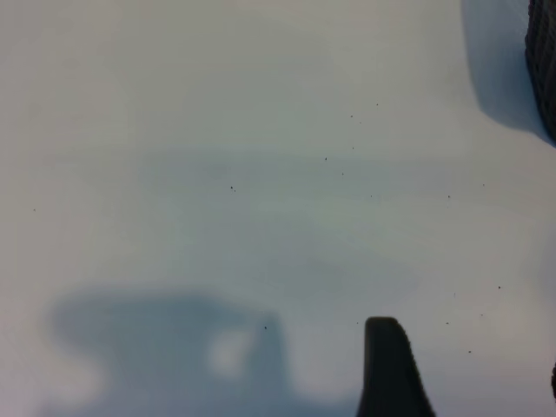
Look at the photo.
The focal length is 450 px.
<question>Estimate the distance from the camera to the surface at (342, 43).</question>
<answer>The camera is separated from the surface at (342, 43) by 439 millimeters.</answer>
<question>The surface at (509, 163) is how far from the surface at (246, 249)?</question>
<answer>The straight-line distance between the surface at (246, 249) and the surface at (509, 163) is 232 millimeters.</answer>
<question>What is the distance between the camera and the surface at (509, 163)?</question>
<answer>The z-distance from the camera to the surface at (509, 163) is 378 millimeters.</answer>
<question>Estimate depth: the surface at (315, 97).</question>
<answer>The camera's distance to the surface at (315, 97) comes out to 403 millimeters.</answer>
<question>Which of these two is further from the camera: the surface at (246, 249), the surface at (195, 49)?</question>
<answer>Measured from the camera, the farther of the surface at (246, 249) and the surface at (195, 49) is the surface at (195, 49).</answer>
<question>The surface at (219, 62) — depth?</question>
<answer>Along the camera's viewing axis, the surface at (219, 62) is 418 millimeters out.</answer>
